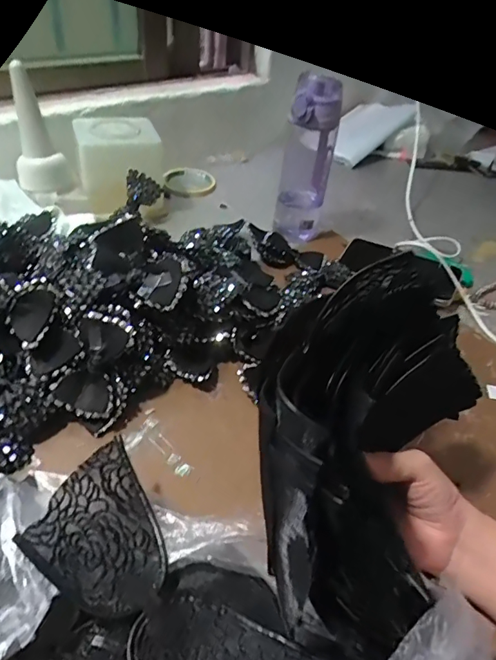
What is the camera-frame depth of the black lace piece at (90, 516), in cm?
32.2
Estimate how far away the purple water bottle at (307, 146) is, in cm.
67.5
